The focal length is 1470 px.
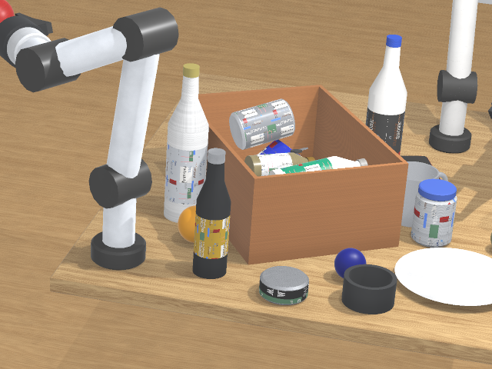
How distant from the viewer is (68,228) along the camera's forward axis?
15.426ft

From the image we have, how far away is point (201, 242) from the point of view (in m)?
2.551

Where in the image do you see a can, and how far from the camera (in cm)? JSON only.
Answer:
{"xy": [262, 124], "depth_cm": 279.6}

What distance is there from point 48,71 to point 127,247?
37.4 centimetres

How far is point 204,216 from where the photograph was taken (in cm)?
252.8

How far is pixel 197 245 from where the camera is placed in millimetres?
2561

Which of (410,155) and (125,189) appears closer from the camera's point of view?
(125,189)

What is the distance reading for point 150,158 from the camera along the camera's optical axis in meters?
3.027

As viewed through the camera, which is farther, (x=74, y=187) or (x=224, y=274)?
(x=74, y=187)

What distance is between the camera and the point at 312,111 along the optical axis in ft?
9.881

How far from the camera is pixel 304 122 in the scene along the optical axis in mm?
3016

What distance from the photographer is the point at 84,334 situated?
13.517ft

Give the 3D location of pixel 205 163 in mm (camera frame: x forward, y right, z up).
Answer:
(2743, -75, 39)

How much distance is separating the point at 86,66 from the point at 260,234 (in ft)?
1.483

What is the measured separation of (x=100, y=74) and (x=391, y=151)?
339.5 centimetres

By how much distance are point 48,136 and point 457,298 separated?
9.956 feet

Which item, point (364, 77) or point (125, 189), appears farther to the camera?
point (364, 77)

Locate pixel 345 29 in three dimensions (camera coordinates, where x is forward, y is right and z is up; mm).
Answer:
(6686, 453, 704)
